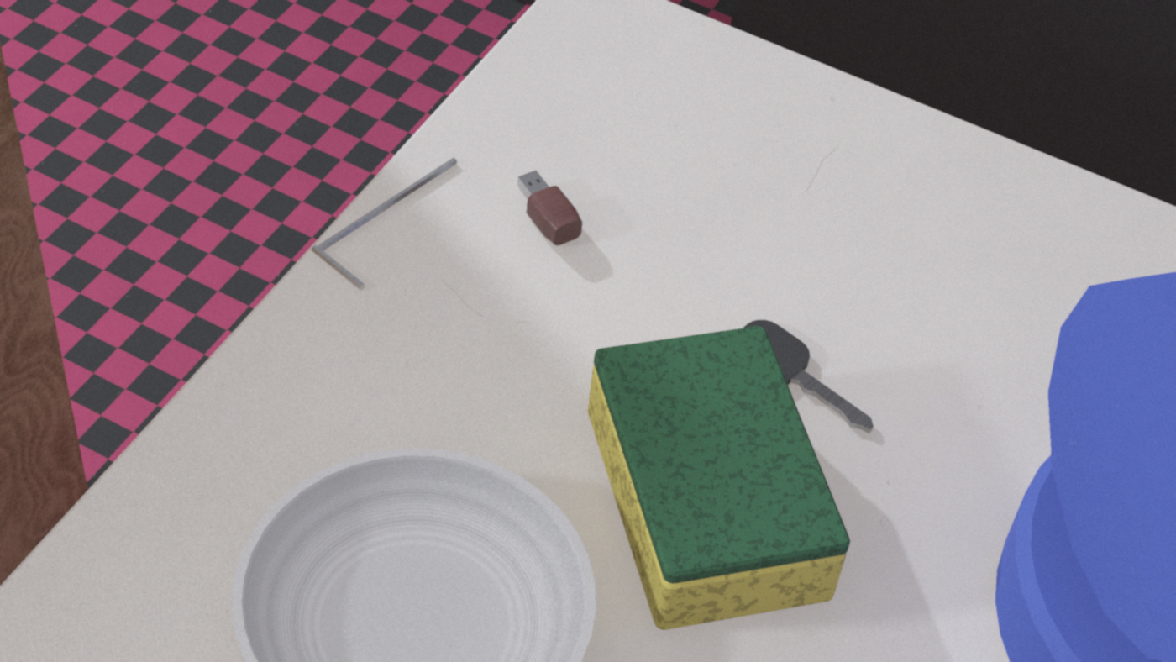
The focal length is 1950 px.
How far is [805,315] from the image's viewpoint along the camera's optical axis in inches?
28.13

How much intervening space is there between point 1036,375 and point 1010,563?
0.349 ft

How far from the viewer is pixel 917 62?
110.2 cm

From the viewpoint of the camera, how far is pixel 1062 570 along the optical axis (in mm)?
605

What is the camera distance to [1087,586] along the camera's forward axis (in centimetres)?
60.2

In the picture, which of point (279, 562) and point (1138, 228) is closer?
point (279, 562)

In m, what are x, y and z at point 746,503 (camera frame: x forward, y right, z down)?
(0.615, 0.050, 0.054)

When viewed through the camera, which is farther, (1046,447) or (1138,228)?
(1138,228)

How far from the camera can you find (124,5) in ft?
5.968

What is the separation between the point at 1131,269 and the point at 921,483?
14.2 centimetres

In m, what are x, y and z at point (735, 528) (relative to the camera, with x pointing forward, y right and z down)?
(0.608, 0.046, 0.062)

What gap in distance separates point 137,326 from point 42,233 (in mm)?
134

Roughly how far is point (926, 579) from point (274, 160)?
115.0 centimetres

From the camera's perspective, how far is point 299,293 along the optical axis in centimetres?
70.3

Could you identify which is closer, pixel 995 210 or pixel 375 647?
pixel 375 647

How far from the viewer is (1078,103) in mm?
1066

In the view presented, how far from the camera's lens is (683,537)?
1.983 ft
